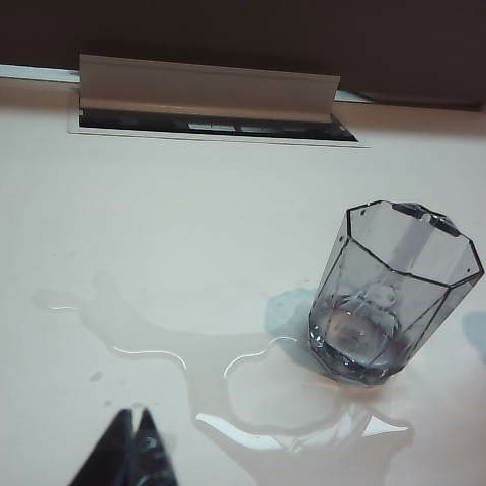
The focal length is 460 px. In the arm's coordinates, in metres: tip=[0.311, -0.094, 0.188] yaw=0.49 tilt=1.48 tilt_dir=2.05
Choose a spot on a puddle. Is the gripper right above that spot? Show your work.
Puddle: at (242, 390)
Going straight down, the gripper lands: below the image
Error right in the image ≈ 0.068 m
Error up in the image ≈ 0.137 m
Image right, in the arm's axes = (cos(yaw), sin(yaw)) = (cos(0.49), sin(0.49)) = (0.882, 0.471)
Image up, in the arm's axes = (-sin(yaw), cos(yaw)) = (-0.471, 0.882)
Move = error right × image right + error up × image up = 0.068 × (0.882, 0.471) + 0.137 × (-0.471, 0.882) = (-0.005, 0.153) m
New position = tip + move = (0.311, -0.094) + (-0.005, 0.153) = (0.306, 0.059) m
Distance to move = √((-0.005)² + 0.153²) = 0.153 m
Lined up (within 0.02 m)? 0.153 ≥ 0.02, so no
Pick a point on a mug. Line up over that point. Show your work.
Mug: at (389, 294)
Going straight down, the gripper lands: below the image
Error right in the image ≈ 0.134 m
Error up in the image ≈ 0.143 m
Image right, in the arm's axes = (cos(yaw), sin(yaw)) = (cos(0.49), sin(0.49)) = (0.882, 0.471)
Image up, in the arm's axes = (-sin(yaw), cos(yaw)) = (-0.471, 0.882)
Move = error right × image right + error up × image up = 0.134 × (0.882, 0.471) + 0.143 × (-0.471, 0.882) = (0.051, 0.189) m
New position = tip + move = (0.311, -0.094) + (0.051, 0.189) = (0.362, 0.095) m
Distance to move = √(0.051² + 0.189²) = 0.196 m
Lined up before moving (within 0.02 m)? 0.196 ≥ 0.02, so no
